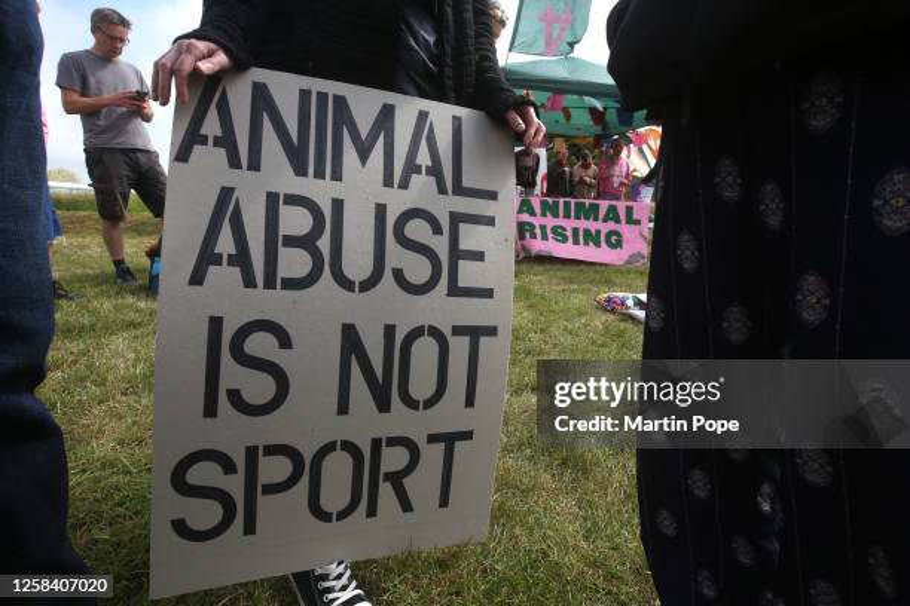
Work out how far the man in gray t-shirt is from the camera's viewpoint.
From the lens, the man in gray t-shirt is about 4.79 m away.
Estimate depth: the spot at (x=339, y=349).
The spot at (x=339, y=349) appears at a camera distance of 1.97 m.
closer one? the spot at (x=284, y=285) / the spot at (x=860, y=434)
From the camera's viewpoint, the closer of the spot at (x=284, y=285) and the spot at (x=860, y=434) is the spot at (x=860, y=434).
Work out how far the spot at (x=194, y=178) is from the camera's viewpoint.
The distance between the lens and the spot at (x=194, y=178) is 1.86 m.
